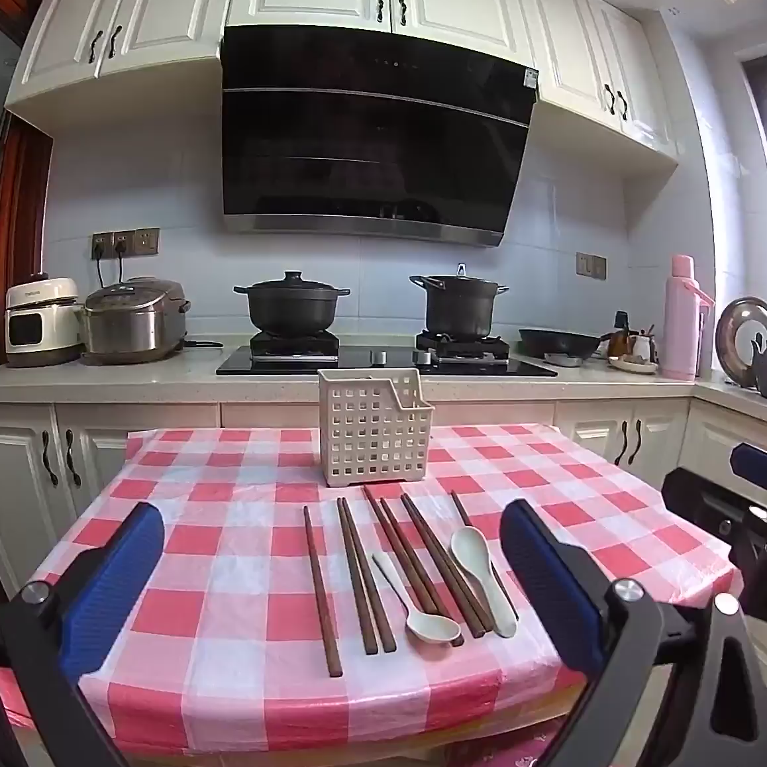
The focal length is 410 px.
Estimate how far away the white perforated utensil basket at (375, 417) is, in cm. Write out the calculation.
Real size ≈ 14.9 cm
Opposite edges: (320, 428), (429, 426)
Size in pixels = sqrt((429 - 320)^2 + (428 - 426)^2) = 109 px
Distance = focal length * real size / size in pixels = 410 * 14.9 / 109 = 56.0 cm
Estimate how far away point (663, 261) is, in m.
1.19
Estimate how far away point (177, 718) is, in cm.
19.7
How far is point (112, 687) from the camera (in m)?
0.20
